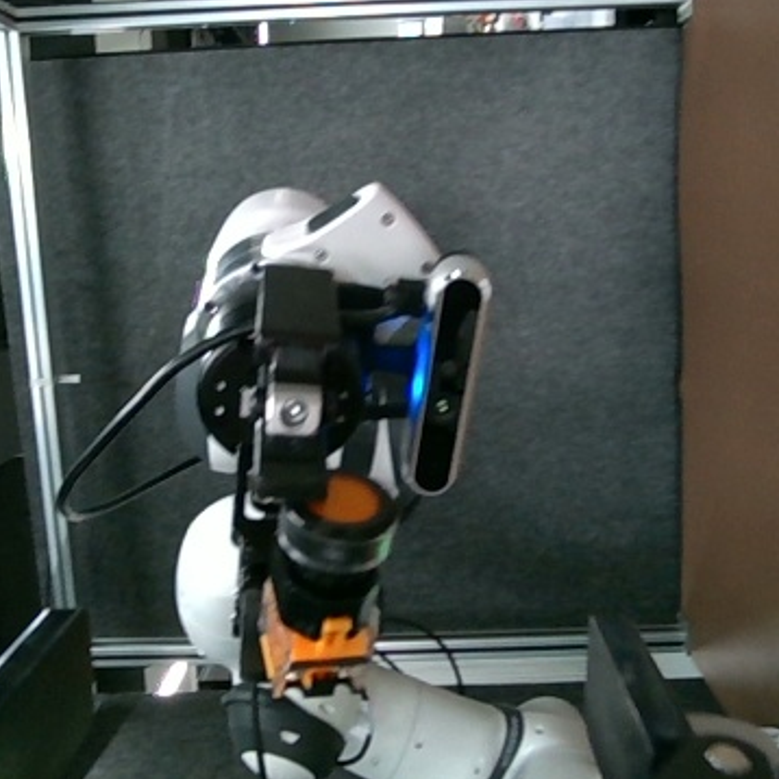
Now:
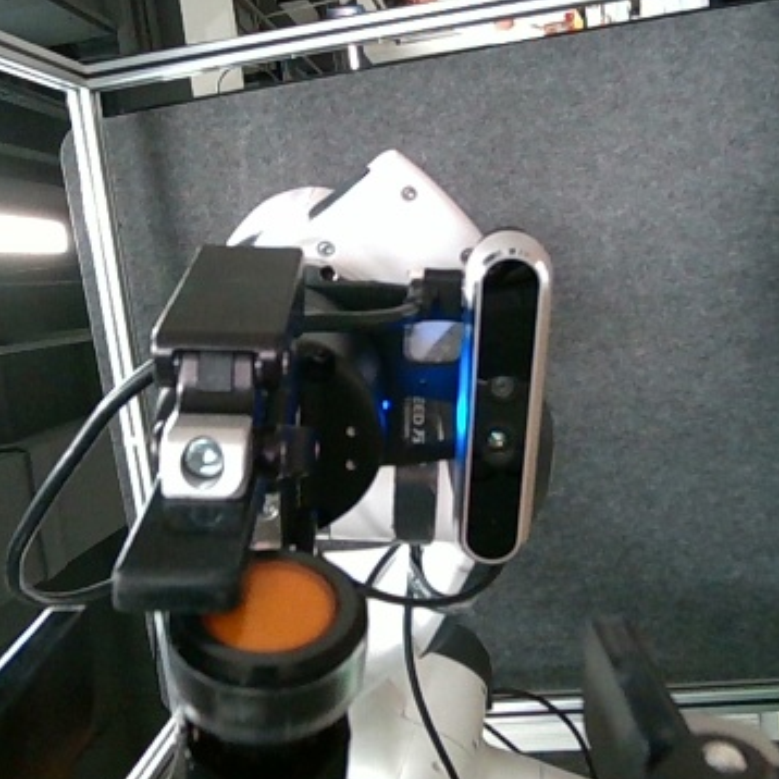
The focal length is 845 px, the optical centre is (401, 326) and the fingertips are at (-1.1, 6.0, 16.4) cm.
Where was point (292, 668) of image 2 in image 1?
[356, 532]
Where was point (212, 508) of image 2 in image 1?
[299, 442]
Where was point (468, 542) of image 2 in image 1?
[415, 479]
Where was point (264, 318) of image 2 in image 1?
[324, 323]
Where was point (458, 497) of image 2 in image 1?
[405, 446]
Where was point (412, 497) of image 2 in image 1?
[358, 446]
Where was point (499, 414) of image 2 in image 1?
[444, 387]
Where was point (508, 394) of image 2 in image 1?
[451, 374]
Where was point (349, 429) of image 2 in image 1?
[343, 393]
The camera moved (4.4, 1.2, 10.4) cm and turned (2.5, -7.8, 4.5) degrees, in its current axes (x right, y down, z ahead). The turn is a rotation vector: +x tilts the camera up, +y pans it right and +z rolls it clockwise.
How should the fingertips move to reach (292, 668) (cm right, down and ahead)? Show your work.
Same point in image 1: (356, 532)
Lens distortion: small
With the camera's turn undone = (356, 532) rotated by (-2.5, 7.8, -4.5) degrees = (489, 571)
Disparity in x = 489 - 292 = 197 px
Pixels from centre = 489 - 401 = 88 px
Depth = (focal length * move right - pixels from centre * move ahead) / disparity = (845 * 4.4 - 88 * 10.4) / 197 = (3718 - 915.2) / 197 = 2802.8 / 197 = 14.2 cm
Right of the camera = (x - centre x) * depth / focal length = (292 - 401) * 14.2 / 845 = -1.8 cm
Down from the camera = (y - centre y) * depth / focal length = (668 - 326) * 14.2 / 845 = 5.7 cm
Offset = (right, down, depth) - fingertips = (-1.8, 5.7, 14.2) - (-1.1, 6.0, 16.4) = (-0.7, -0.3, -2.2) cm
Would closing now pinch that exact spot? yes
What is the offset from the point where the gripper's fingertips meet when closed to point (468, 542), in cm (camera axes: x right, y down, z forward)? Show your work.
Same point in image 1: (415, 479)
Lens distortion: small
With the camera's turn undone = (415, 479) rotated by (-2.5, 7.8, -4.5) degrees = (545, 513)
Disparity in x = 545 - 468 = 77 px
Pixels from centre = 545 - 401 = 144 px
Depth = (focal length * move right - pixels from centre * move ahead) / disparity = (845 * 4.4 - 144 * 10.4) / 77 = (3718 - 1497.6) / 77 = 2220.4 / 77 = 28.8 cm
Right of the camera = (x - centre x) * depth / focal length = (468 - 401) * 28.8 / 845 = 2.3 cm
Down from the camera = (y - centre y) * depth / focal length = (542 - 326) * 28.8 / 845 = 7.4 cm
Offset = (right, down, depth) - fingertips = (2.3, 7.4, 28.8) - (-1.1, 6.0, 16.4) = (3.4, 1.4, 12.4) cm
Would closing now pinch that exact spot? no
